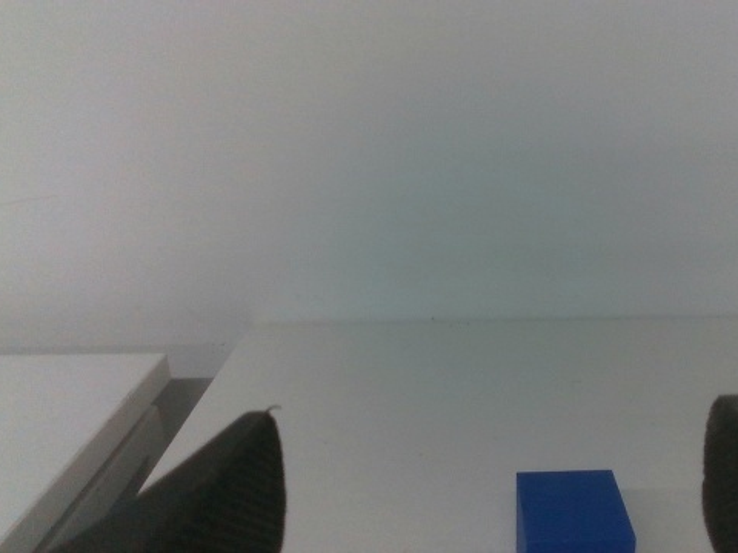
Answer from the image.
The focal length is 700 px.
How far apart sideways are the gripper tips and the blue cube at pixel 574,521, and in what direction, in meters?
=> The off-center distance of the blue cube at pixel 574,521 from the gripper centerline is 0.045 meters to the right.
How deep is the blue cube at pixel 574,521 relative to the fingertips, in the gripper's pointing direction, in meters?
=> To be level with the blue cube at pixel 574,521, the gripper must still advance 0.167 meters.
